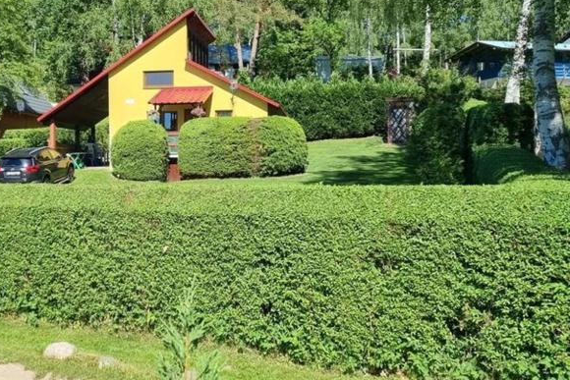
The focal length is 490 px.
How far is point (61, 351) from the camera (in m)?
4.79
